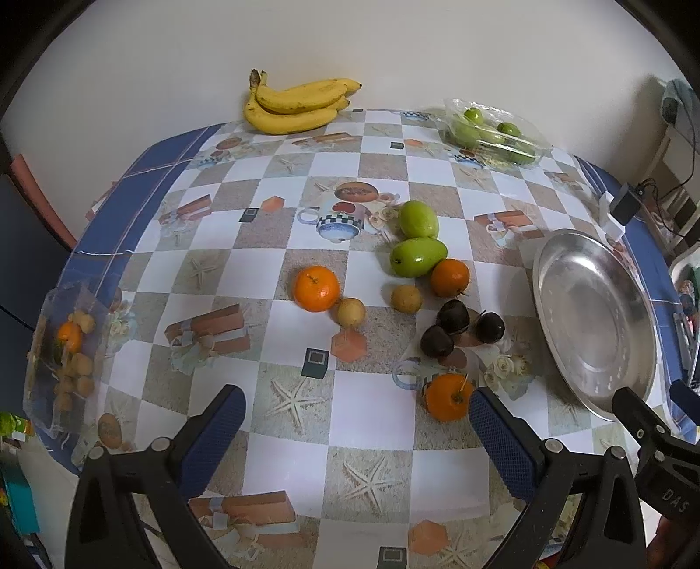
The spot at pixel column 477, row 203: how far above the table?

Its height is 0.0cm.

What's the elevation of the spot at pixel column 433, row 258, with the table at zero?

It's 2.7cm up.

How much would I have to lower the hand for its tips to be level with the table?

The tips are 8.6cm up.

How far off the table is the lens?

The camera is at 21.9cm.

